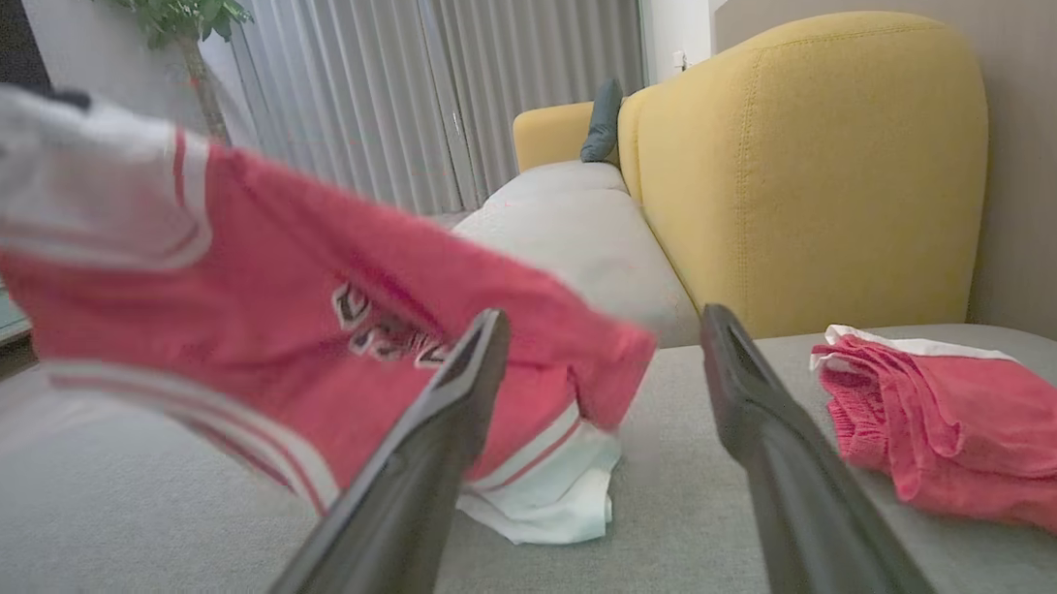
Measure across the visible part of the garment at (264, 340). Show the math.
Actual size ≈ 14.5 cm
Edges: (220, 446), (330, 186)
Size in the image = √((330 − 220)² + (446 − 186)²) = 282 px
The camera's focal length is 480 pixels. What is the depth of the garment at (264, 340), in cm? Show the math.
Depth = focal length × actual size / size in the image = 480 × 14.5 / 282 = 24.7 cm
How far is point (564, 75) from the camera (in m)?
3.56
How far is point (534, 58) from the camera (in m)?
3.52
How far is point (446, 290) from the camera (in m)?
0.28
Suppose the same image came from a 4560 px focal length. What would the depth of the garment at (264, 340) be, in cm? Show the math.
Depth = focal length × actual size / size in the image = 4560 × 14.5 / 282 = 234.5 cm
